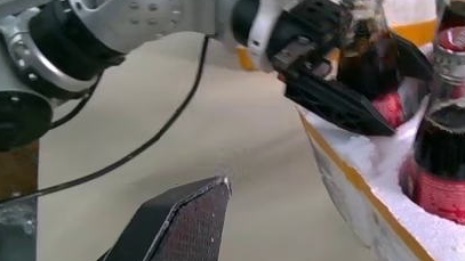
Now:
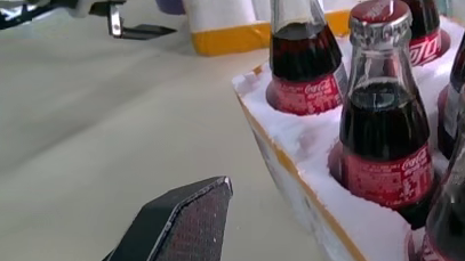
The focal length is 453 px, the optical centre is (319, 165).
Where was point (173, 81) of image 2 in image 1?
[220, 95]
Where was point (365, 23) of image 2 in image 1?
[450, 51]
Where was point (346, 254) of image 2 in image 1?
out of view
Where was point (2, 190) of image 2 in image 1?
[63, 200]
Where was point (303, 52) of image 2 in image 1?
[372, 71]
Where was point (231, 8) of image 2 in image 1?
hidden
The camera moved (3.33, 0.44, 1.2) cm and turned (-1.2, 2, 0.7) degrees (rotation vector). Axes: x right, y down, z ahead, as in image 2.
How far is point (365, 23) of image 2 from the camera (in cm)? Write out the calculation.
Same point in image 1: (450, 51)
Lens distortion: small
Corrected for the turn = (450, 51) rotated by (1.2, -2, -0.7) degrees = (432, 40)
Shift in x = 432 − 365 = 67 px
Pixels from centre = 432 − 319 = 113 px
Depth = (focal length × move right − pixels from centre × move ahead) / shift = (453 × 3.33 − 113 × 1.2) / 67 = (1508.49 − 135.6) / 67 = 1372.89 / 67 = 20.5 cm
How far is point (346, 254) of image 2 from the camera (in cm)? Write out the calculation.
Same point in image 1: out of view, so can't triangulate
Estimated depth ≈ 24.3 cm
